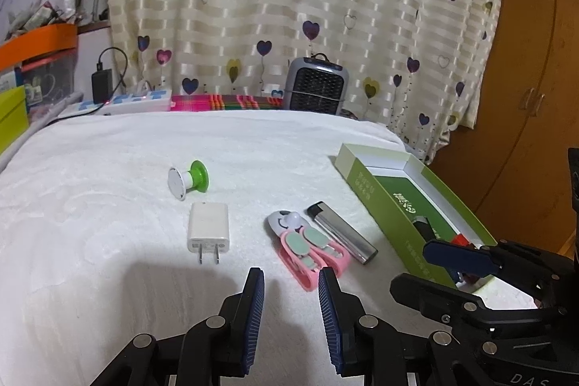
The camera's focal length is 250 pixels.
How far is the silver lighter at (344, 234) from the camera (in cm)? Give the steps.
Real span: about 7.7 cm
Opposite edges: (312, 205), (371, 258)
Apparent span = sqrt((371 - 312)^2 + (258 - 205)^2) = 79 px
Depth = focal length * real span / apparent span = 250 * 7.7 / 79 = 24.4 cm
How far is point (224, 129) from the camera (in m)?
0.34
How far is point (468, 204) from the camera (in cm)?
85.6
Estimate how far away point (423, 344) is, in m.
0.07
